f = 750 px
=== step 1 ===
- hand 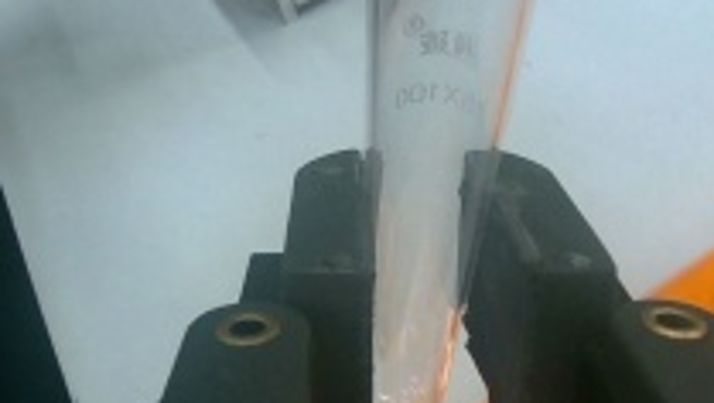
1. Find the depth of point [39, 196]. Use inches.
approx. 12.4 inches
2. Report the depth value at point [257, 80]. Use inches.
approx. 13.1 inches
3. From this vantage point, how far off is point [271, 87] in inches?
approx. 12.9 inches
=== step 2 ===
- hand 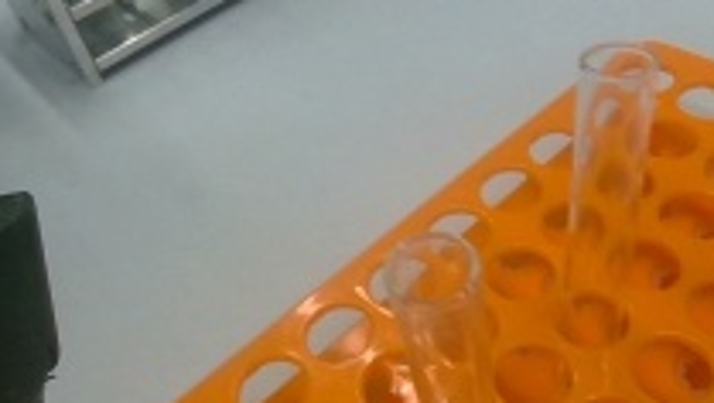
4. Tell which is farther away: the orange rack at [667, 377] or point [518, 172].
point [518, 172]
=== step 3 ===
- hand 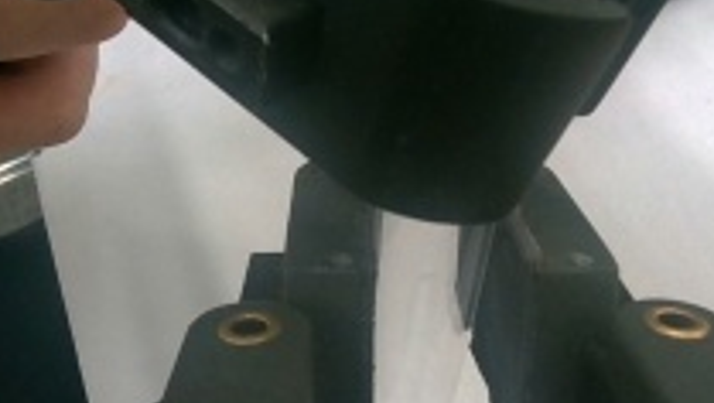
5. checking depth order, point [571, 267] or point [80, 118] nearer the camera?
point [571, 267]
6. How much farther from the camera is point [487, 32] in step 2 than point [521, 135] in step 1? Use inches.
3.1 inches
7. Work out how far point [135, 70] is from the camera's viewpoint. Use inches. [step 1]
approx. 14.1 inches
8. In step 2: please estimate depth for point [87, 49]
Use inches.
approx. 14.8 inches
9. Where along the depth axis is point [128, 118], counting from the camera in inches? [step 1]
approx. 13.2 inches
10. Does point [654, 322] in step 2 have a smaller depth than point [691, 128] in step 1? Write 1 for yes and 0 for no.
1
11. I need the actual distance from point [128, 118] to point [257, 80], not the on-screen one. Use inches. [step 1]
approx. 2.4 inches
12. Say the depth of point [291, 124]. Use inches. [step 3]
approx. 2.8 inches
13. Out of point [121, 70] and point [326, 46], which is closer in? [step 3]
point [326, 46]
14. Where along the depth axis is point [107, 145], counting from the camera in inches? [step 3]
approx. 11.0 inches
